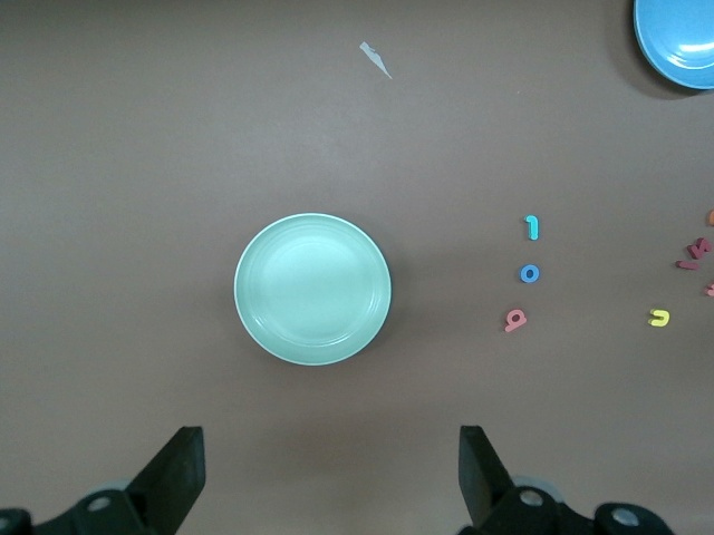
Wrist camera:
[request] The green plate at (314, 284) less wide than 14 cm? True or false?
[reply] False
